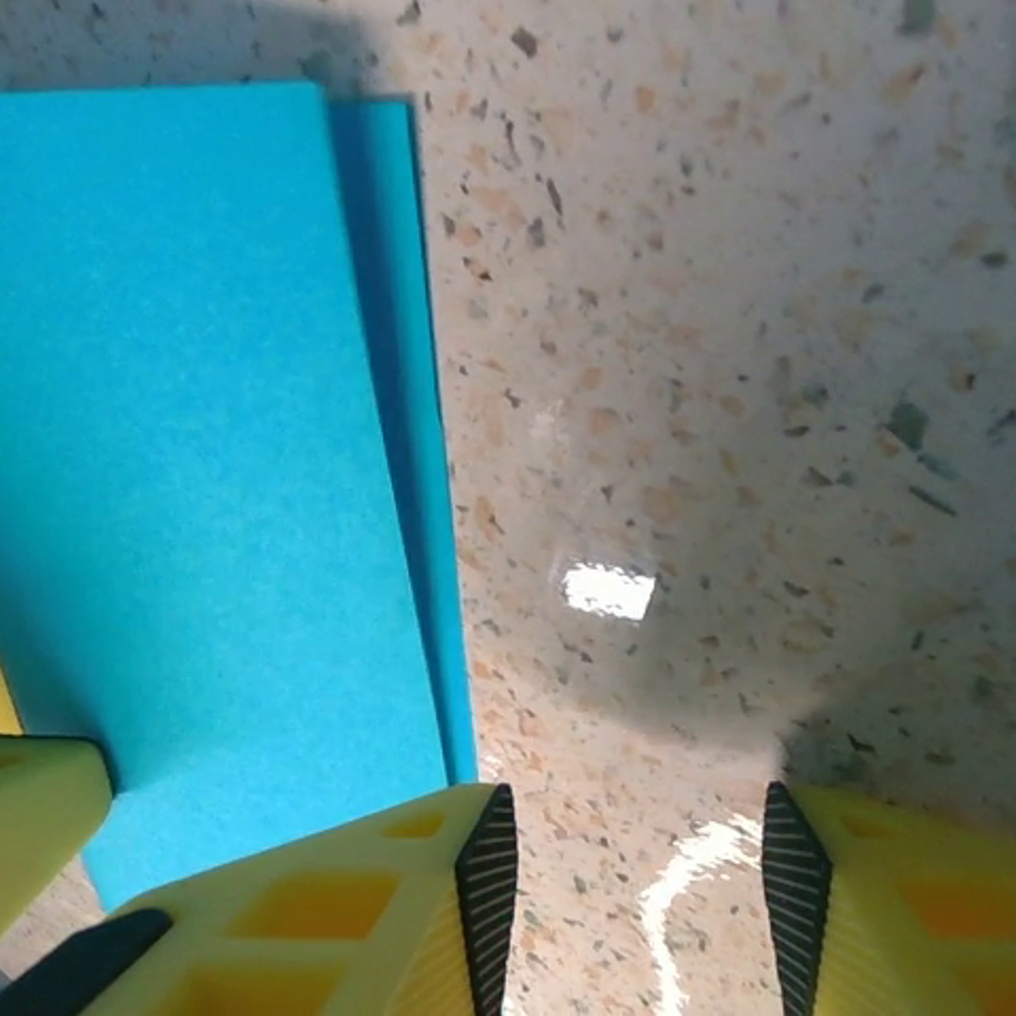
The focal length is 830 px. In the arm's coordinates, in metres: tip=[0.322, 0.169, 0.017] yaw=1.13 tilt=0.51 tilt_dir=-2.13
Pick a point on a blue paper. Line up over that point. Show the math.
Blue paper: at (170, 496)
Spot straight below the gripper: (677, 775)
Offset right in the image ≈ -0.073 m
Offset up in the image ≈ 0.028 m
Image right, in the arm's axes = (cos(yaw), sin(yaw)) = (cos(1.13), sin(1.13)) = (0.427, 0.904)
Image up, in the arm's axes = (-sin(yaw), cos(yaw)) = (-0.904, 0.427)
Move = offset right × image right + offset up × image up = -0.073 × (0.427, 0.904) + 0.028 × (-0.904, 0.427) = (-0.056, -0.054) m
Goal = tip + move = (0.322, 0.169) + (-0.056, -0.054) = (0.266, 0.115) m
Length of the move = √((-0.056)² + (-0.054)²) = 0.078 m
Already lined up (within 0.02 m)? 0.078 ≥ 0.02, so no
